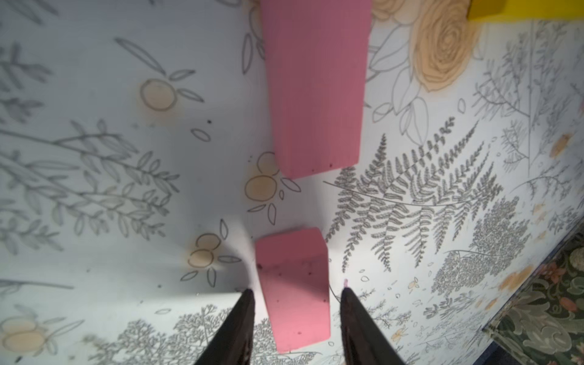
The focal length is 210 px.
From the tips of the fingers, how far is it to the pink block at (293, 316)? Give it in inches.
Around 0.3 inches
